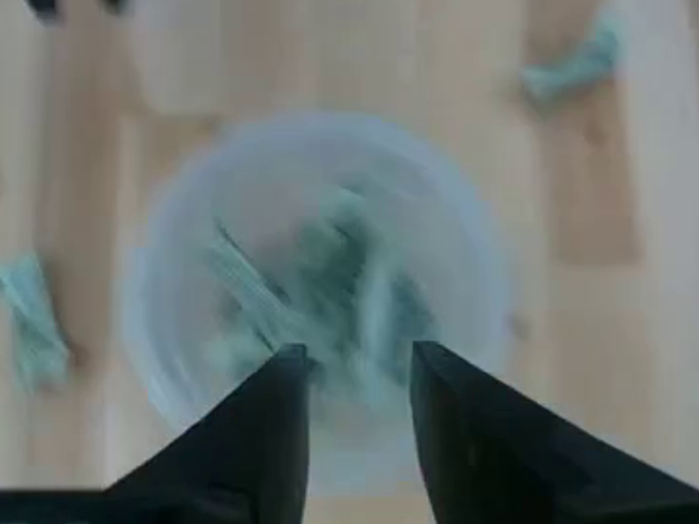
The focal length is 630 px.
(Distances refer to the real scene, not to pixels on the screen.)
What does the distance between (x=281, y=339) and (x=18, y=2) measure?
208mm

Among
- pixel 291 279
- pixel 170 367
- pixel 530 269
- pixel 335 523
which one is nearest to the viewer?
pixel 170 367

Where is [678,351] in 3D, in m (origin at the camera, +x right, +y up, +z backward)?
(0.133, -0.036, -0.263)

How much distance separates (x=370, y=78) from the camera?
0.915 feet

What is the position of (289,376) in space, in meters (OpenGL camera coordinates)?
(-0.009, -0.016, -0.089)

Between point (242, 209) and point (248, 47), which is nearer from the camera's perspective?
point (242, 209)

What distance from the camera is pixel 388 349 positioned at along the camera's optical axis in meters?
0.20

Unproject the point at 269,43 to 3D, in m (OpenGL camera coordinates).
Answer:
(-0.036, 0.097, -0.280)

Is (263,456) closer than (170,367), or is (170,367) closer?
(263,456)

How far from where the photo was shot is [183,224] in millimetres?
181

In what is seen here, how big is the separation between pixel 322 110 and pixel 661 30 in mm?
157

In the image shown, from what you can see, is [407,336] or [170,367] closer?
[170,367]

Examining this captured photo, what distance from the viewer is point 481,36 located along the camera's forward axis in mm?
286

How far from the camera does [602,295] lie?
266 mm

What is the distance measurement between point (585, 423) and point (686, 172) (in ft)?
0.38

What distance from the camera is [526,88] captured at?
28.2cm

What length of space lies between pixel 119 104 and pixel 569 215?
0.20 metres

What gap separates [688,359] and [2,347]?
0.912 ft

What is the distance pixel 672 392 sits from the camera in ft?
0.85

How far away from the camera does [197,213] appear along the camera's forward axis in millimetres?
183

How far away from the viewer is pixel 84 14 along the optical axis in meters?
0.28

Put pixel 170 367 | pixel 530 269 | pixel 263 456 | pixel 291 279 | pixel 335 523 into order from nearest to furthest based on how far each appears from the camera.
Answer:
pixel 263 456, pixel 170 367, pixel 291 279, pixel 335 523, pixel 530 269

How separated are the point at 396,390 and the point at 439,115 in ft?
0.43
